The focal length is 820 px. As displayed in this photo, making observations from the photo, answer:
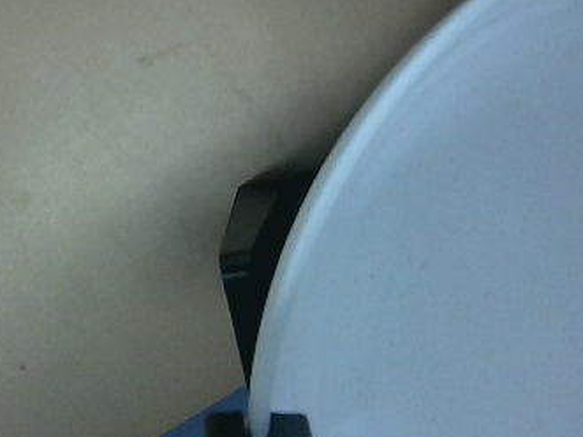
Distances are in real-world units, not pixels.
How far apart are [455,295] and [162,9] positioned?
117mm

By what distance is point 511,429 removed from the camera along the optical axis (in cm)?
22.3

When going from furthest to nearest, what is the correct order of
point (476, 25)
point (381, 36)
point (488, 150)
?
point (381, 36) → point (488, 150) → point (476, 25)

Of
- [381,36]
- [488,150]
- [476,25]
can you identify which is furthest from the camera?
[381,36]

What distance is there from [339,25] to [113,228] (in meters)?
0.094

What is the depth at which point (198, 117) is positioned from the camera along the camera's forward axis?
9.80 inches

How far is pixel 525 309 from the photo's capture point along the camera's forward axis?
0.722 feet

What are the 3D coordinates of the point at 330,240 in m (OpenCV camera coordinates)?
(0.008, 0.005, 0.186)

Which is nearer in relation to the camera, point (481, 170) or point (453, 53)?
point (453, 53)

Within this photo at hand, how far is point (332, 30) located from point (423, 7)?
0.027 meters

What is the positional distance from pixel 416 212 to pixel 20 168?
0.127 m

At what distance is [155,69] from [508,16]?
0.107 metres

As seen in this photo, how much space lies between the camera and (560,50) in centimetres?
19.8

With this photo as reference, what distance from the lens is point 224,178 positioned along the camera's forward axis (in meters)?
0.254

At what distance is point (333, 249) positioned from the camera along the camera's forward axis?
189 millimetres

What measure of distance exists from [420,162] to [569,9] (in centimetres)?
4.8

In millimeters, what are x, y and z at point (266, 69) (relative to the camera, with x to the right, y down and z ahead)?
(-7, -45, 246)

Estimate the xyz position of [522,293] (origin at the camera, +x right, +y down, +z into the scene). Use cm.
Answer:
(5.8, 1.9, 21.9)

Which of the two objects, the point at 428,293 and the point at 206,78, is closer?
the point at 428,293

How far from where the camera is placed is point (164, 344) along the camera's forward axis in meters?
0.268

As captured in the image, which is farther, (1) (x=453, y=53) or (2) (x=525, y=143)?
(2) (x=525, y=143)

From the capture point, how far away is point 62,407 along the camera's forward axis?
274mm

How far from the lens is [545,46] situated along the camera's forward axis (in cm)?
19.6
